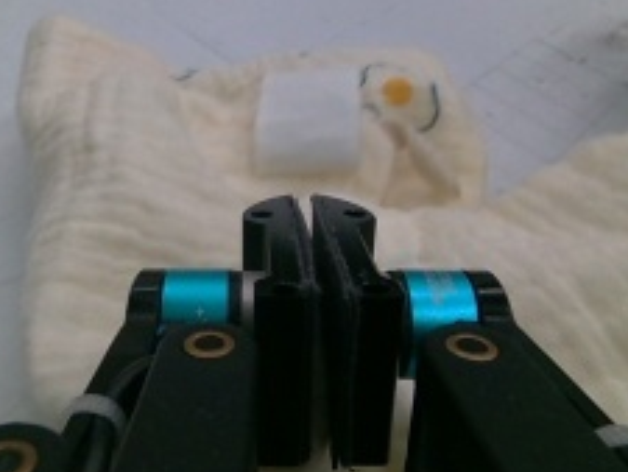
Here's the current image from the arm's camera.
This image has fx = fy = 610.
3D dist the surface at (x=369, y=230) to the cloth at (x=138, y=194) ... 5.7 cm
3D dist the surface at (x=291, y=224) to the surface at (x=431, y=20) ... 24.1 cm
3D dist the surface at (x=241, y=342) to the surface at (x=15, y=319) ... 11.6 cm
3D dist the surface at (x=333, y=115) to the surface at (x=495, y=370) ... 12.0 cm
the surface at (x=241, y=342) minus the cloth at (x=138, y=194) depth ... -5.8 cm
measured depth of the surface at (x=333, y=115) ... 17.8 cm
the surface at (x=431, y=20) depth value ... 30.4 cm
